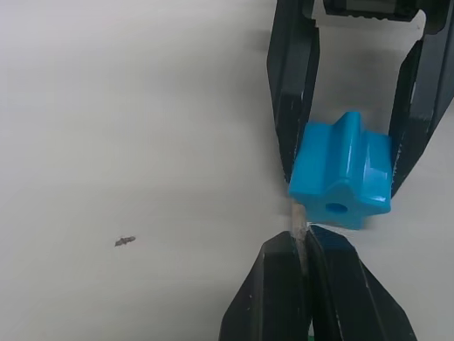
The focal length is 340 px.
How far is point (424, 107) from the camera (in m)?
0.102
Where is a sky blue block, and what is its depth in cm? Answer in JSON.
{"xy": [342, 168], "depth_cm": 10.6}
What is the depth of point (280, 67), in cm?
10.9
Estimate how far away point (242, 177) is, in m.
0.134
